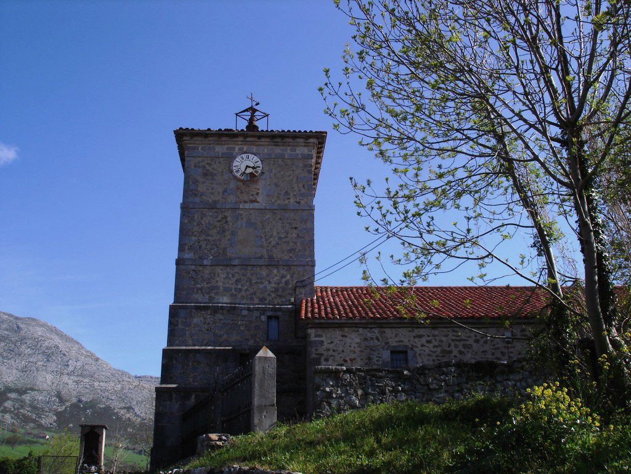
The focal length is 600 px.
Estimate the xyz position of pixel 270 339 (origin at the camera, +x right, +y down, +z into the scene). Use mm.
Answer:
(-1376, 3098, 18328)

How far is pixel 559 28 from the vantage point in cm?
973

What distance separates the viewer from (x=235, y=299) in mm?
18750

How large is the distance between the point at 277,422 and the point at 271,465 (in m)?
2.66

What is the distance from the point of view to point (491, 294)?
20062 mm

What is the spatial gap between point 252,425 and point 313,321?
6.19 meters

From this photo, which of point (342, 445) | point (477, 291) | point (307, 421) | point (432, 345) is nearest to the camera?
point (342, 445)

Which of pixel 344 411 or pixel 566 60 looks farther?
pixel 344 411

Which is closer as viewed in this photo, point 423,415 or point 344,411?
point 423,415

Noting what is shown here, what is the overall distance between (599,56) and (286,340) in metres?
11.9

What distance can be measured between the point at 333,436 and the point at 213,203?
1190 centimetres

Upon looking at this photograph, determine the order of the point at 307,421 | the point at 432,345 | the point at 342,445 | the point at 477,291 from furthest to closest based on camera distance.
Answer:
the point at 477,291 > the point at 432,345 > the point at 307,421 > the point at 342,445

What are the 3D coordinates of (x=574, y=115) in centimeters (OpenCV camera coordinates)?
(399, -186, 928)

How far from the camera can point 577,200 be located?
906cm

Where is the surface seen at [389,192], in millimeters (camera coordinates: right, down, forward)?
(1246, -739, 10125)

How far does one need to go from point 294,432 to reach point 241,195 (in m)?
11.3

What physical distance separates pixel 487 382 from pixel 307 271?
314 inches

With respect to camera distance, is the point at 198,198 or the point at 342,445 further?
the point at 198,198

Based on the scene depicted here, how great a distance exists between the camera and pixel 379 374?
41.4 ft

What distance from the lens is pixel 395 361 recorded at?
1677cm

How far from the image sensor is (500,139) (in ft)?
32.9

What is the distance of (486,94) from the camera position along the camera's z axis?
9.69 m

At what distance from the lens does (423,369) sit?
12.7 m
